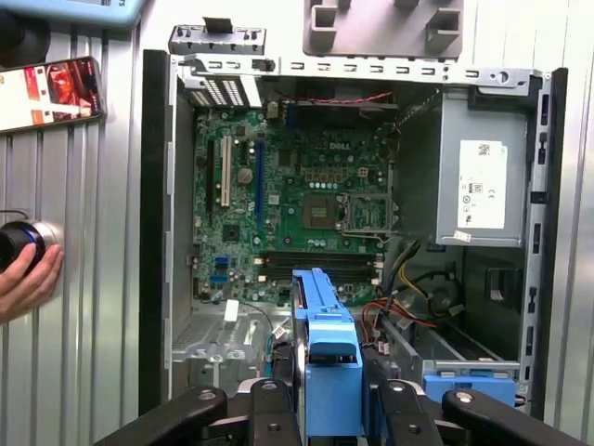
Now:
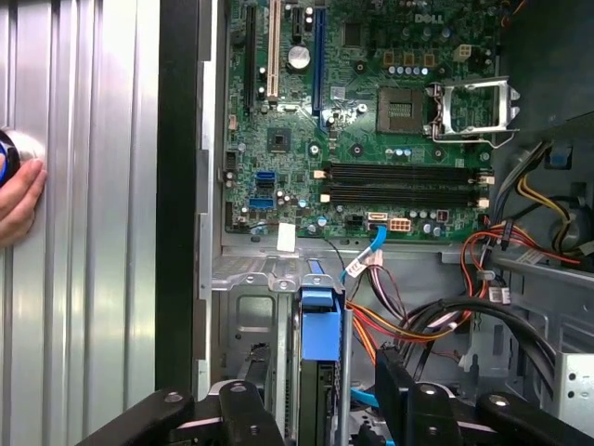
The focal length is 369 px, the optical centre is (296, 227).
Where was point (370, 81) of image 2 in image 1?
[297, 191]
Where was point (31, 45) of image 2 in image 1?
[53, 160]
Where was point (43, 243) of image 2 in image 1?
[61, 303]
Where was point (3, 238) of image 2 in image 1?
[32, 302]
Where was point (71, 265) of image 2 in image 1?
[82, 319]
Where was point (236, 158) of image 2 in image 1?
[200, 247]
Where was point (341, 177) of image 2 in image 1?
[275, 260]
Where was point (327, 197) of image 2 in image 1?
[263, 277]
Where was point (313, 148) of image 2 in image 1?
[256, 239]
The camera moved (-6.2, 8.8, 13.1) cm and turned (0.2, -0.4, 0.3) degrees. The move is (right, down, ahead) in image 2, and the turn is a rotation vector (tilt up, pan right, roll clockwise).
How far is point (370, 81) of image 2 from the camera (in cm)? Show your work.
Match in image 1: (297, 191)
Lens distortion: small
Without the rotation = (297, 191) rotated by (-0.2, 0.4, -0.3) degrees = (299, 192)
Parallax in y = 192 - 81 = 111 px
Pixels from centre = 192 - 227 = -35 px
Depth = (focal length · move down - pixels from centre · move ahead) / parallax = (369 · 8.8 - (-35) · 13.1) / 111 = (3247.2 - (-458.5)) / 111 = 3705.7 / 111 = 33.4 cm
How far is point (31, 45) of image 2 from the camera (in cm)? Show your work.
Match in image 1: (53, 160)
Lens distortion: small
Without the rotation = (53, 160) rotated by (-0.2, 0.4, -0.3) degrees = (56, 163)
Parallax in y = 163 - 45 = 118 px
Pixels from centre = 163 - 227 = -64 px
Depth = (focal length · move down - pixels from centre · move ahead) / parallax = (369 · 8.8 - (-64) · 13.1) / 118 = (3247.2 - (-838.4)) / 118 = 4085.6 / 118 = 34.6 cm
